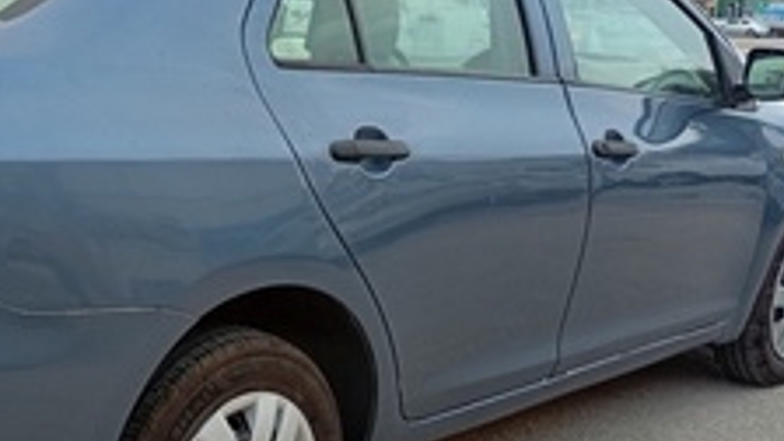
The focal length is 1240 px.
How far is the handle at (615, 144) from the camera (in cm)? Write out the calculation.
Opposite edges: (591, 146), (639, 146)
True size ≈ 11.2 cm
Apparent size = 639 - 591 = 48 px
Distance = focal length · true size / apparent size = 1240 · 11.2 / 48 = 289.3 cm
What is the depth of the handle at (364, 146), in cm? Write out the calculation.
Opposite edges: (330, 145), (410, 150)
True size ≈ 14.8 cm
Apparent size = √((410 - 330)² + (150 - 145)²) = 80 px
Distance = focal length · true size / apparent size = 1240 · 14.8 / 80 = 229.4 cm
